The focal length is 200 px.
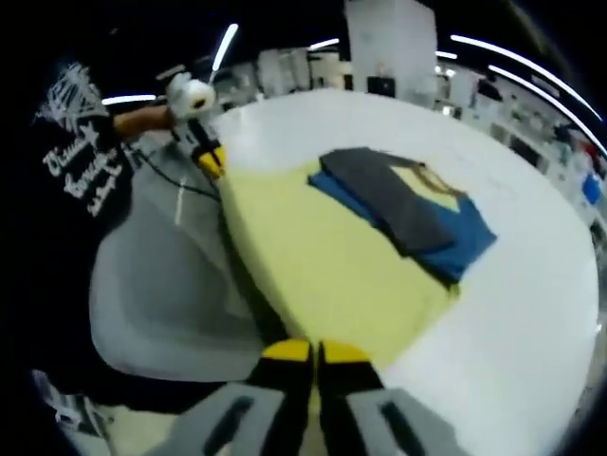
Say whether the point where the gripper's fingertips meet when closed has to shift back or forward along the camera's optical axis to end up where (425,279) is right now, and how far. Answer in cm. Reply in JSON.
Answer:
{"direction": "forward", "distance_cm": 7.2}

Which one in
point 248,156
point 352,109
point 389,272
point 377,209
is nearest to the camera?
point 389,272

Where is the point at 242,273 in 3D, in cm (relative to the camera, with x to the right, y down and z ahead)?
(-8.4, 3.2, 23.1)

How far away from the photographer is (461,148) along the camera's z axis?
445 mm

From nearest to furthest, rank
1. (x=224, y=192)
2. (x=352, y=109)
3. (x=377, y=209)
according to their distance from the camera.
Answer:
1. (x=224, y=192)
2. (x=377, y=209)
3. (x=352, y=109)

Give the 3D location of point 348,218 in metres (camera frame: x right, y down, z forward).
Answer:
(0.050, -0.039, 0.266)

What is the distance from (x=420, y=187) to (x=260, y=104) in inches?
57.87

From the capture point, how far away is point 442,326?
0.162 metres

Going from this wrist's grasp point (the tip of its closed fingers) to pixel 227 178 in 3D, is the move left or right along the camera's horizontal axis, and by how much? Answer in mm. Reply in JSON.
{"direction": "left", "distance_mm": 123}

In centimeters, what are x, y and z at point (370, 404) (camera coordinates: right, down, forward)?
(1.9, 5.2, 4.8)

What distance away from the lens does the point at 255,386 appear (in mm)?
60

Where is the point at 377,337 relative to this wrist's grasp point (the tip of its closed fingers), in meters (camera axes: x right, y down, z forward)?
(0.043, 0.019, 0.016)

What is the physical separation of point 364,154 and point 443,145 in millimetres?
312

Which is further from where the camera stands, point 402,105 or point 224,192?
point 402,105

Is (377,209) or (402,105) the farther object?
(402,105)

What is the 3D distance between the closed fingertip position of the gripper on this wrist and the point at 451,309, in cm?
14.9

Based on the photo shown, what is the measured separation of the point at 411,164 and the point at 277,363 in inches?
16.56

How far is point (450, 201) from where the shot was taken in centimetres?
27.4

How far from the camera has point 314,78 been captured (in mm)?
4290

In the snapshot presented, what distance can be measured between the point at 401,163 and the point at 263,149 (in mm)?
360

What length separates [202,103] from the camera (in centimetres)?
22.5

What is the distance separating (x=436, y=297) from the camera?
0.180m

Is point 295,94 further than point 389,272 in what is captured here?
Yes

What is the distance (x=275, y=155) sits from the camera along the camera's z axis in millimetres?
453

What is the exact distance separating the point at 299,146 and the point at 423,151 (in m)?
0.326

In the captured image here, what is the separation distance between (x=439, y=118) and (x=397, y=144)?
0.613m

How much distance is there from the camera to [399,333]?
151 mm
